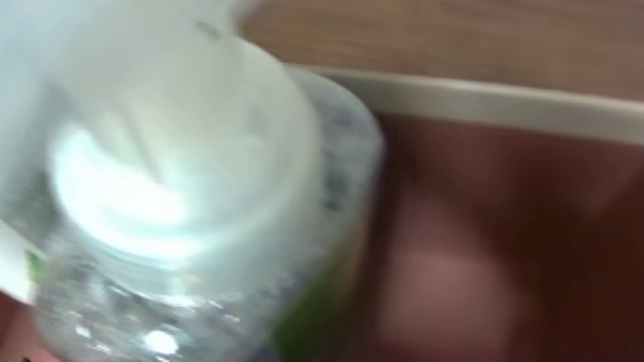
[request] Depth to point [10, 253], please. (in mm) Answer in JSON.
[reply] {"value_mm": 130}
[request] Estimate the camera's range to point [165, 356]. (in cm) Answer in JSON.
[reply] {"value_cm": 9.2}
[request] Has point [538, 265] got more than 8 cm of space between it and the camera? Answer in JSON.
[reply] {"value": true}
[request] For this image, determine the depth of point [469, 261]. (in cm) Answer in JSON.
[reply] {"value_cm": 19.3}
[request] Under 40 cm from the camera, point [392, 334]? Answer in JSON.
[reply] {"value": true}
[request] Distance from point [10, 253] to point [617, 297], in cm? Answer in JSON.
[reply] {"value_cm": 15.1}
